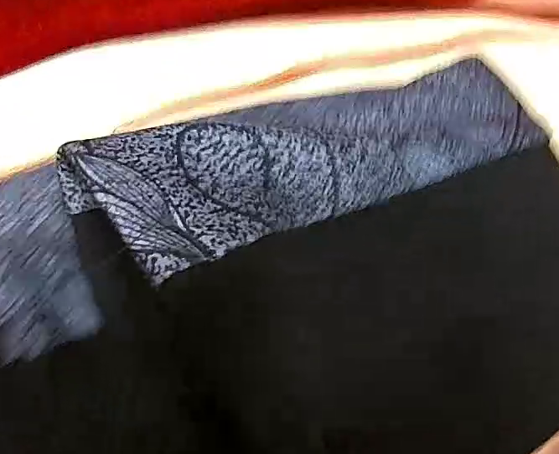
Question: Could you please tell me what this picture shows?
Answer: It is a close-up of dark fabric with a grey-blue patterned section, lying on a bright pale surface with a strip of red along the top.

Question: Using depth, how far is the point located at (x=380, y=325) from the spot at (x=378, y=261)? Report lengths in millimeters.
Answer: approx 26 millimetres

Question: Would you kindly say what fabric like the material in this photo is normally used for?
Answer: Making clothes or other textile items

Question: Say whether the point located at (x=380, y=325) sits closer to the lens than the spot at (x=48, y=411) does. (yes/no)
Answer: no

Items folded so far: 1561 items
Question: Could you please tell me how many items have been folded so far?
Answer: 1561 items

